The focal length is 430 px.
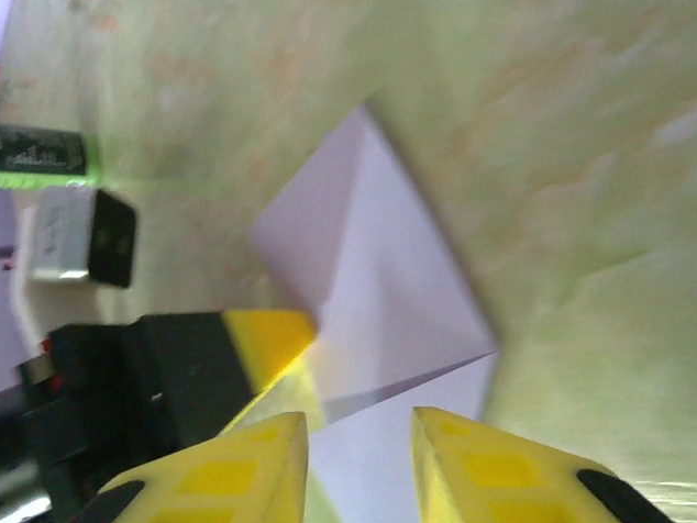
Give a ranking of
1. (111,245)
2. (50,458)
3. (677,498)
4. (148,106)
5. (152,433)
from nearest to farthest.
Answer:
(677,498) < (50,458) < (152,433) < (111,245) < (148,106)

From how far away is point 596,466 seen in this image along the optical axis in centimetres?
6.5

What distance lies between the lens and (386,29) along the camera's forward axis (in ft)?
0.528

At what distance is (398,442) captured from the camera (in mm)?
175

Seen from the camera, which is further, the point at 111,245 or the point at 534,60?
the point at 111,245

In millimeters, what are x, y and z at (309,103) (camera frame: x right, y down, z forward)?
(-18, -71, 192)

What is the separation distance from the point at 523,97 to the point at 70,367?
0.174m

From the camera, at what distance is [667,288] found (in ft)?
0.361

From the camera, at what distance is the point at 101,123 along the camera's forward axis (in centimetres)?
36.0

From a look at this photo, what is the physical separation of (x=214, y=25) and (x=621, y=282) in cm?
23.5

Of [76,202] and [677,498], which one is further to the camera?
[76,202]

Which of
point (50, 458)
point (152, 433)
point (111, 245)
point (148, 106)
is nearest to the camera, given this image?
point (50, 458)

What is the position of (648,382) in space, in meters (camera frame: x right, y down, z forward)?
(0.081, 0.033, 0.114)

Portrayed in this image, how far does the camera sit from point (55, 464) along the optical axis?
138 millimetres

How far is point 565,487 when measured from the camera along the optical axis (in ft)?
0.195

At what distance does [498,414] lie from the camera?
0.144m

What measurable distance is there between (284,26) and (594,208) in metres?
0.158

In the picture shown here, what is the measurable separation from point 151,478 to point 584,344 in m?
0.116

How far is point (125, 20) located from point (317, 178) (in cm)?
23.6

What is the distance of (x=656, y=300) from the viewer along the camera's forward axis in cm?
11.2

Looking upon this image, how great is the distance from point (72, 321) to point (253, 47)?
0.154 metres

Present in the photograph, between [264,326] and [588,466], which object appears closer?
[588,466]

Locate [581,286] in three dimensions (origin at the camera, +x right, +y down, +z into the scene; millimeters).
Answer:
(68, 7, 124)
